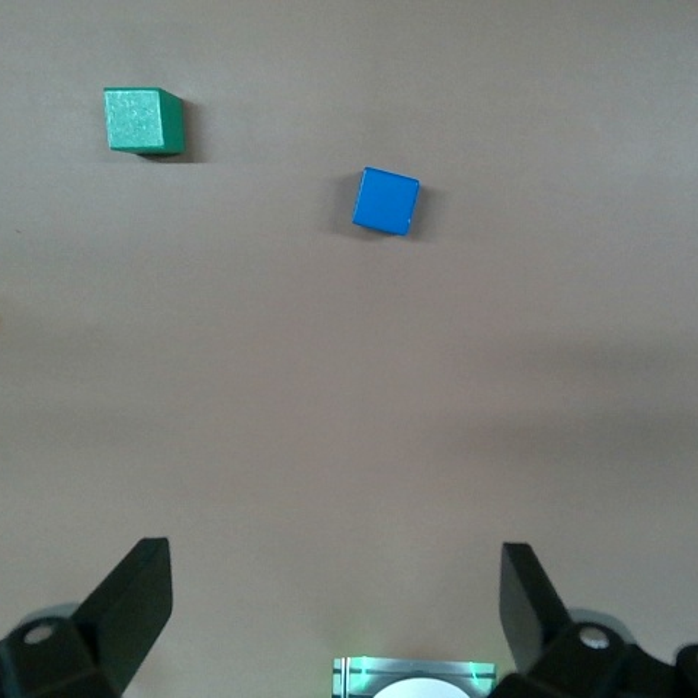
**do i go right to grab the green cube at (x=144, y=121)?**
No

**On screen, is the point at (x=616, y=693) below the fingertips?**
Yes.

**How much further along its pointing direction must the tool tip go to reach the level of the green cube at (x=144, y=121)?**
About 33.9 centimeters.

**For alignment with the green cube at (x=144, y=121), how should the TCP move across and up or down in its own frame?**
Left: 18.5 centimeters / up: 21.7 centimeters.

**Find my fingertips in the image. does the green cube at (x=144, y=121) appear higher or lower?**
Higher.

